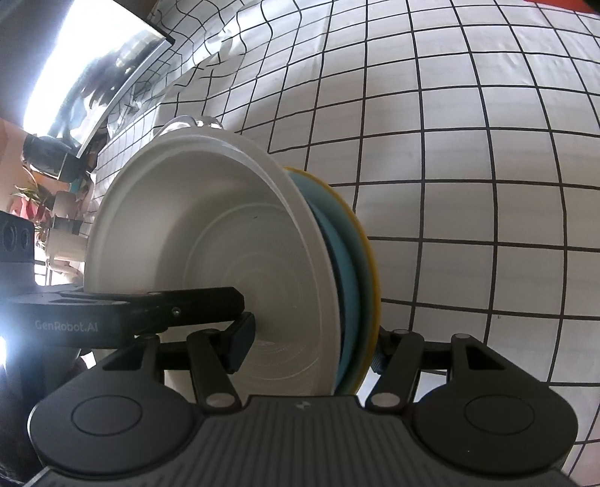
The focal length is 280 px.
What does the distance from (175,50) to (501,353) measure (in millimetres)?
610

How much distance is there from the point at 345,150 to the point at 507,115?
0.409ft

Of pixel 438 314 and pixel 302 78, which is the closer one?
pixel 438 314

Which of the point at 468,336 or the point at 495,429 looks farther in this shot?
the point at 468,336

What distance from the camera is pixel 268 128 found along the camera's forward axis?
0.250 metres

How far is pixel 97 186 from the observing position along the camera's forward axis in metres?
0.550

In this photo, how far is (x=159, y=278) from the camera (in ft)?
0.542

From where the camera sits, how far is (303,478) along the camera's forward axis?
0.115 ft

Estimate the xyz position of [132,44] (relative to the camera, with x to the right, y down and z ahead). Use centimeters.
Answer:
(-25.8, -31.3, 27.3)

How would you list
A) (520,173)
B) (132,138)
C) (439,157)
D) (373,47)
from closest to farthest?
(520,173)
(439,157)
(373,47)
(132,138)

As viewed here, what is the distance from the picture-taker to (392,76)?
18.5 centimetres

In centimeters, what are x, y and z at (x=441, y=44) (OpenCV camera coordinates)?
(11.4, -17.1, 16.1)

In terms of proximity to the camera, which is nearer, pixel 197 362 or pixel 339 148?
pixel 197 362

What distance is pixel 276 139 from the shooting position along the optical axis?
240mm

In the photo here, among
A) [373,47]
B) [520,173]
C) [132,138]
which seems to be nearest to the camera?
[520,173]

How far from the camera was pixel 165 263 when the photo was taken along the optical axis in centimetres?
16.5

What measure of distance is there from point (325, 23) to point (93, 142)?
0.865 metres

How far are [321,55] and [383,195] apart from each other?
6.83 inches

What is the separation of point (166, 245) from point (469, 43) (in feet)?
0.900

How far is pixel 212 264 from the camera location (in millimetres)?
164

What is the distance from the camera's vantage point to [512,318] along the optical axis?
0.121 meters

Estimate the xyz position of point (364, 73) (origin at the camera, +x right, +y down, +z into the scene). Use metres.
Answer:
(0.052, -0.153, 0.200)
